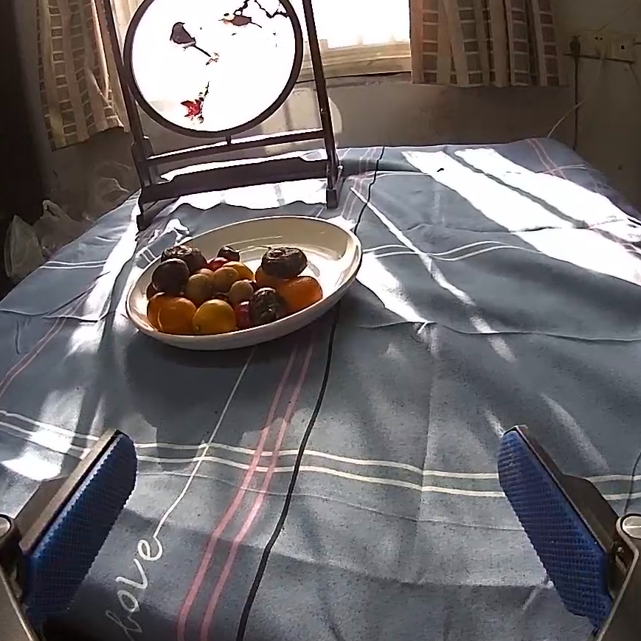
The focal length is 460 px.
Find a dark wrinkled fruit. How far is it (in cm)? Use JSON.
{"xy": [280, 263], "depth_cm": 41.9}
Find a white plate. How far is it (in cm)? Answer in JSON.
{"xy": [330, 246], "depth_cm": 52.2}
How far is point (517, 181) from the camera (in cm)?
67.3
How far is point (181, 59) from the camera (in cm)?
65.6
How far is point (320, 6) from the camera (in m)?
1.219
